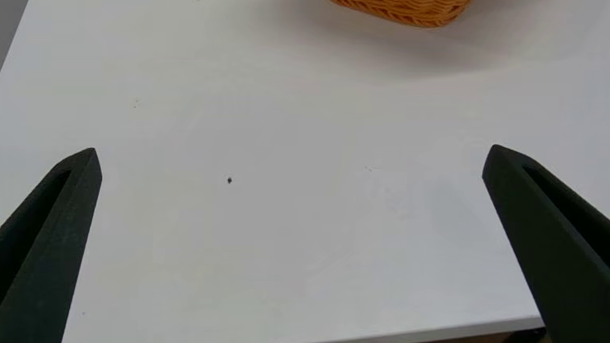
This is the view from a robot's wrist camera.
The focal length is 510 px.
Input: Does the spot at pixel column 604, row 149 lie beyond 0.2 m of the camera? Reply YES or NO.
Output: YES
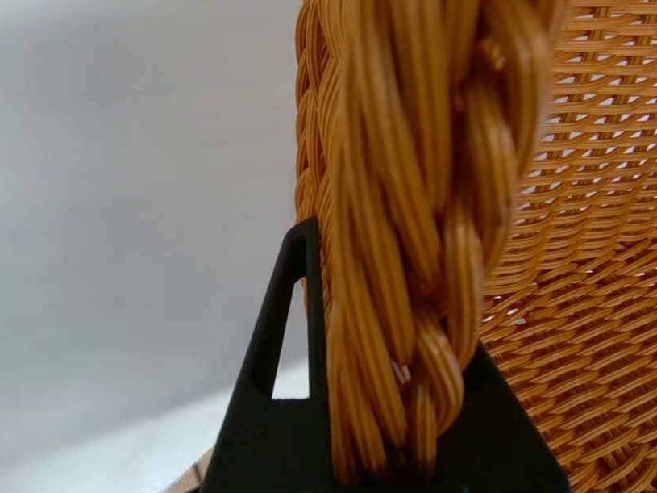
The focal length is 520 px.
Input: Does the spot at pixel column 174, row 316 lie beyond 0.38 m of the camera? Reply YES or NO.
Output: NO
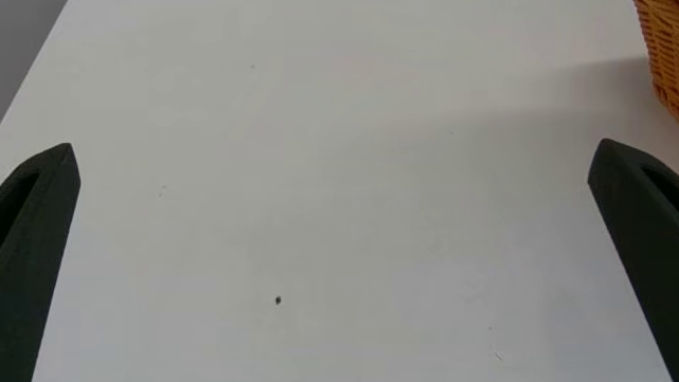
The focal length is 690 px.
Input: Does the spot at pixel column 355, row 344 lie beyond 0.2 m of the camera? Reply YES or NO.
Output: YES
